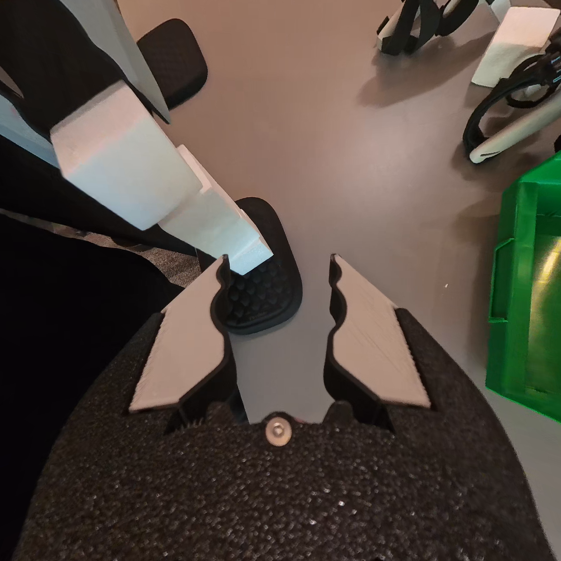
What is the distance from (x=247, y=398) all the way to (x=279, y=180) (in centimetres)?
30.2

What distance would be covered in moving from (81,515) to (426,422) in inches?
2.83

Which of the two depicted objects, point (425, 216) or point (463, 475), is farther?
point (425, 216)

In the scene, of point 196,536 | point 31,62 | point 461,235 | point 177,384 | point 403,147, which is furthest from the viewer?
point 403,147

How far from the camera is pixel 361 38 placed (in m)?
0.36

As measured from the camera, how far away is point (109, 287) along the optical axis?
0.915 ft

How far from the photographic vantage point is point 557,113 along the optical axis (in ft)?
0.76

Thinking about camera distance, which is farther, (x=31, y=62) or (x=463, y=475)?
(x=31, y=62)

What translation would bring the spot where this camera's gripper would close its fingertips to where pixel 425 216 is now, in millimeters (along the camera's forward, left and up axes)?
(136, -178, 65)

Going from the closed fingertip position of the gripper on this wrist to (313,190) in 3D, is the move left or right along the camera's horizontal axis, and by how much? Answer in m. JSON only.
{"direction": "right", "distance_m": 0.046}

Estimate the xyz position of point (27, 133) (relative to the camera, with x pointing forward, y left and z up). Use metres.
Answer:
(0.119, 0.129, 0.075)

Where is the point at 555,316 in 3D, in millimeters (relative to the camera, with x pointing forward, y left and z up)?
(239, -279, -36)

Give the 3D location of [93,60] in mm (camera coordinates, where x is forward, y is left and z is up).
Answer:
(121, 97, 113)

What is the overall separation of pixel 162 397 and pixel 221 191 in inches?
6.27

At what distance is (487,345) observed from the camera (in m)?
0.25

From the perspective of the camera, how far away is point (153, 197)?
13.9cm

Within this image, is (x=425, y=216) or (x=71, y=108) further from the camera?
(x=425, y=216)

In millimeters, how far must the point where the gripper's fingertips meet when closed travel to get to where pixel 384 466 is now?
120

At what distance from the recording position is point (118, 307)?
27.2cm

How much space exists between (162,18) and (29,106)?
1.912ft

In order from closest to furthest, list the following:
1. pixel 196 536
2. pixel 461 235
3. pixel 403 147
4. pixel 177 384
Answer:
pixel 196 536 → pixel 177 384 → pixel 461 235 → pixel 403 147

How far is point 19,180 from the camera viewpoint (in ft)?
0.72

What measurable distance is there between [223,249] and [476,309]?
278 millimetres

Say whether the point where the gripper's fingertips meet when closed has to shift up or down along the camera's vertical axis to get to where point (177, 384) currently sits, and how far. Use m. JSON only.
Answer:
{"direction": "down", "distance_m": 0.043}

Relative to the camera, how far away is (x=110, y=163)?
116mm

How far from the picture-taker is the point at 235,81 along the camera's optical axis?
15.91 inches

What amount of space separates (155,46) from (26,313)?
52.6cm
